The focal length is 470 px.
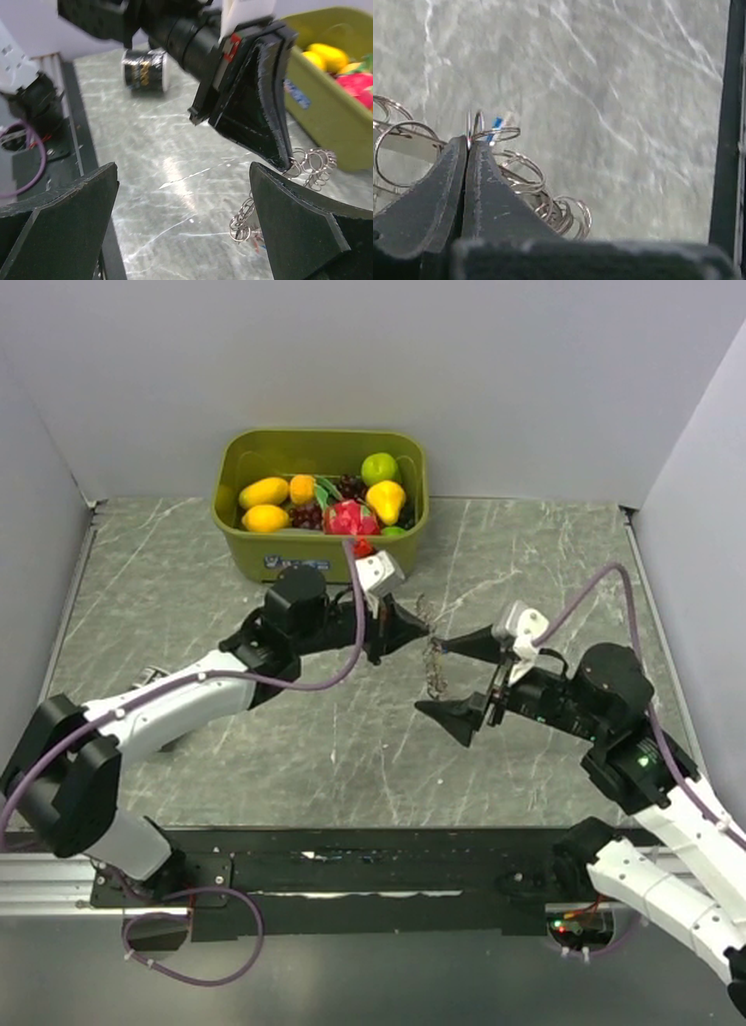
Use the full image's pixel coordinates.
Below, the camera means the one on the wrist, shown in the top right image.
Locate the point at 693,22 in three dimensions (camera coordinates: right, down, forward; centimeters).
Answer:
(15.7, -14.0, 57.1)

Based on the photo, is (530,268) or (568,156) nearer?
(530,268)

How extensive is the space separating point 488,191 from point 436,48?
0.38 meters

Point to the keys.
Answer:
[499,124]

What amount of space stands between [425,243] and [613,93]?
428mm

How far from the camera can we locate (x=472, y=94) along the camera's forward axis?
0.44 meters

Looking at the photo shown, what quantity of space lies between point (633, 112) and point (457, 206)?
40.3cm

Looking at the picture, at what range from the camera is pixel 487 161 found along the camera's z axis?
0.402 feet

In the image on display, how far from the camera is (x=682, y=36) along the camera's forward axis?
0.56 metres

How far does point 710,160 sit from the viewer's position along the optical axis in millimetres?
482

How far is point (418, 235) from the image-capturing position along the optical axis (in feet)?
0.25

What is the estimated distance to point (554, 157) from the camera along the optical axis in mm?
434

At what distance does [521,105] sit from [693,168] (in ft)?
0.57

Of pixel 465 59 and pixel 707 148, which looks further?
pixel 707 148

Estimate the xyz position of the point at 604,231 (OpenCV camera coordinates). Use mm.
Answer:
(37, 76, 416)

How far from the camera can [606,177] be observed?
1.444 feet

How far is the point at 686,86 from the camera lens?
1.705 ft

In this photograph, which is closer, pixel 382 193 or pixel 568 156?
pixel 382 193
